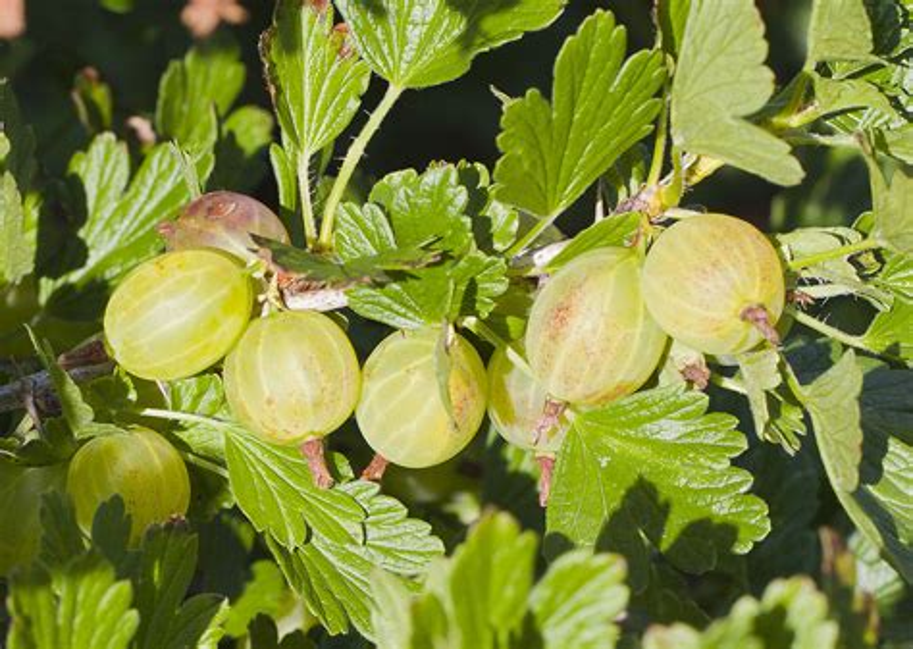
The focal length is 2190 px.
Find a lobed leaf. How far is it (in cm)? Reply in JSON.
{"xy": [655, 484], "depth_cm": 32.1}
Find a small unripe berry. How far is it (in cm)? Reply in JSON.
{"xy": [130, 478], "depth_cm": 31.8}
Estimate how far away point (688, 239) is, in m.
0.300
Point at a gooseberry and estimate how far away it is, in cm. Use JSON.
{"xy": [594, 330], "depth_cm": 30.4}
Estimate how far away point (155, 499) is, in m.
0.321
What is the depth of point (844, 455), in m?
0.300
